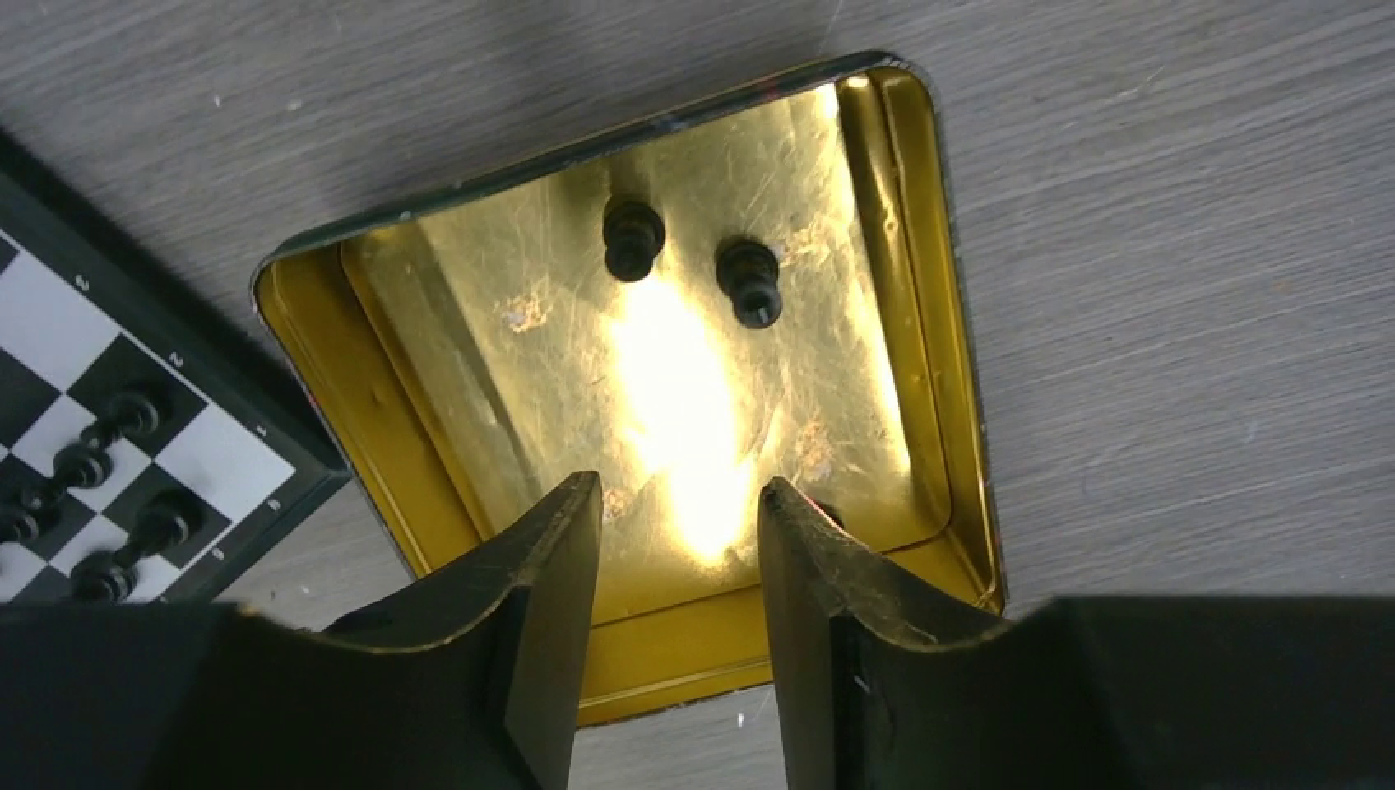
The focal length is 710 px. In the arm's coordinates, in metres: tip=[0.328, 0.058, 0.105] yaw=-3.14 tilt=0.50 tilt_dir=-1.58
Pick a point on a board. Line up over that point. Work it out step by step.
Board: at (234, 456)
Where the gripper would land: (676, 357)
Error right in the image ~ -0.145 m
Error up in the image ~ -0.030 m
Image right, in the arm's axes = (cos(yaw), sin(yaw)) = (cos(-3.14), sin(-3.14)) = (-1.000, -0.002)
Image up, in the arm's axes = (-sin(yaw), cos(yaw)) = (0.002, -1.000)
Move = error right * image right + error up * image up = -0.145 * (-1.000, -0.002) + (-0.030) * (0.002, -1.000) = (0.145, 0.030) m
New position = tip + move = (0.328, 0.058) + (0.145, 0.030) = (0.473, 0.088) m
Length of the move = sqrt(0.145**2 + 0.030**2) = 0.148 m
Lined up to begin with (within 0.02 m)? 0.148 >= 0.02, so no
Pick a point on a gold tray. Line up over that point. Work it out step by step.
Gold tray: at (505, 371)
Where the gripper would land: (676, 357)
Error right in the image ~ -0.056 m
Error up in the image ~ -0.004 m
Image right, in the arm's axes = (cos(yaw), sin(yaw)) = (cos(-3.14), sin(-3.14)) = (-1.000, -0.002)
Image up, in the arm's axes = (-sin(yaw), cos(yaw)) = (0.002, -1.000)
Move = error right * image right + error up * image up = -0.056 * (-1.000, -0.002) + (-0.004) * (0.002, -1.000) = (0.056, 0.004) m
New position = tip + move = (0.328, 0.058) + (0.056, 0.004) = (0.384, 0.062) m
Length of the move = sqrt(0.056**2 + 0.004**2) = 0.056 m
Lined up to begin with (within 0.02 m)? 0.056 >= 0.02, so no
